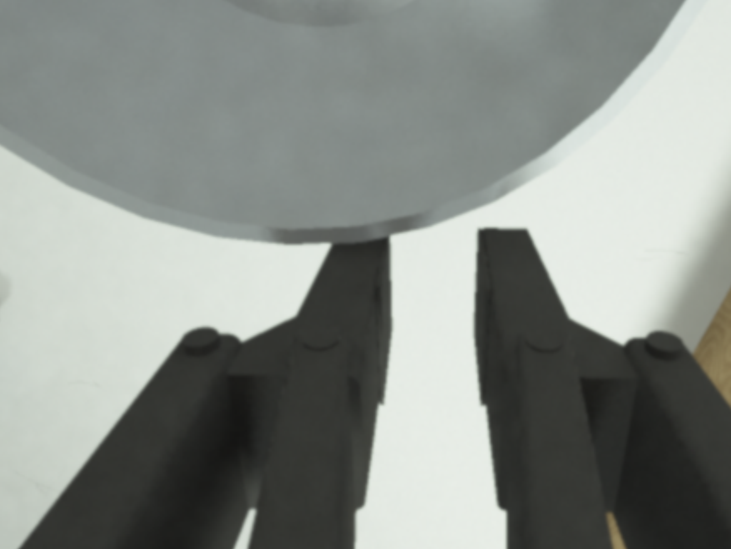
### Which lies at the greater depth: the point at x=700, y=4 or the point at x=296, y=134?
point at x=296, y=134

### distance from camera to the point at x=610, y=199 in cm? Number only.
14.7

### Which is nearest the camera out of the point at x=191, y=269 and the point at x=107, y=37?
point at x=107, y=37

### What's the length of the vector from the point at x=191, y=269 to the point at x=296, y=134 in cm? Number only.
5.4

### What's the z-distance of the point at x=596, y=147 from the camera in cm? Number only.
14.1

### If I'm looking through this camera, how far away is the point at x=62, y=284 in cm? Number only.
16.0

